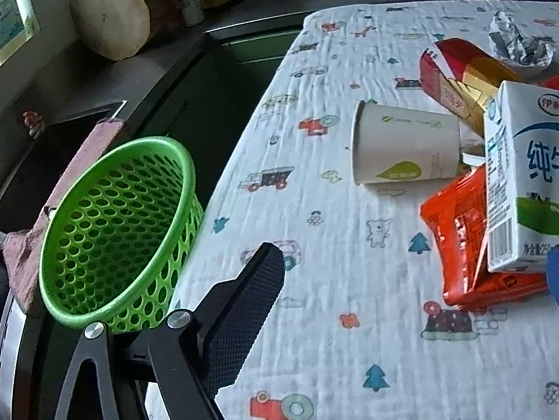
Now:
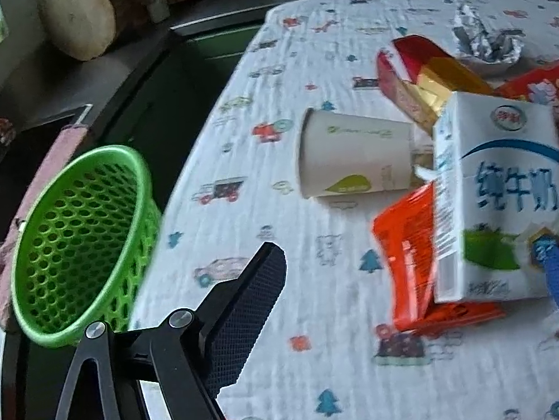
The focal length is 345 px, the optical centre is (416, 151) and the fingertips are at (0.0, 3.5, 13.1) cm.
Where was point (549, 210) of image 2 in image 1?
out of view
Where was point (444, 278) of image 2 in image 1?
[500, 244]
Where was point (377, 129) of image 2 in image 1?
[427, 120]
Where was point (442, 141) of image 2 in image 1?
[492, 126]
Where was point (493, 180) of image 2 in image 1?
[541, 156]
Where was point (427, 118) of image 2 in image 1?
[471, 112]
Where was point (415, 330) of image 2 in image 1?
[462, 306]
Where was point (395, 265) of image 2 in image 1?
[444, 244]
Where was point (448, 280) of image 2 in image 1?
[503, 245]
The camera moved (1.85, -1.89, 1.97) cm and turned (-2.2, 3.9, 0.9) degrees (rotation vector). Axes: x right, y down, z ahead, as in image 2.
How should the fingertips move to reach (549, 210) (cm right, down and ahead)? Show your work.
In image 1: out of view, so can't triangulate
Estimated depth ≈ 16.3 cm
Right of the camera ≈ 6.7 cm
Down from the camera ≈ 3.0 cm
From the fingertips = (right, down, depth) − fingertips = (6.7, 3.0, 16.3) − (0.0, 3.5, 13.1) = (6.7, -0.5, 3.2) cm
If I closed now, would that point be between the fingertips? no
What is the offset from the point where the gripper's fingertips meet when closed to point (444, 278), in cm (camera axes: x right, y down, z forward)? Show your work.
In image 1: (500, 244)
Lens distortion: small
With the camera's turn undone = (500, 244) rotated by (2.2, -3.9, -0.9) degrees = (476, 228)
Shift in y = 228 − 278 = -50 px
Pixels from centre = 228 − 151 = 77 px
Depth = (focal length × move down − pixels from centre × move ahead) ÷ shift = (345 × (-1.89) − 77 × 1.97) ÷ (-50) = (-652.05 − 151.69) ÷ (-50) = -803.74 ÷ (-50) = 16.1 cm
Right of the camera ≈ 1.4 cm
Down from the camera ≈ 6.3 cm
From the fingertips = (right, down, depth) − fingertips = (1.4, 6.3, 16.1) − (0.0, 3.5, 13.1) = (1.4, 2.8, 3.0) cm
If I closed now, would that point be between the fingertips? no
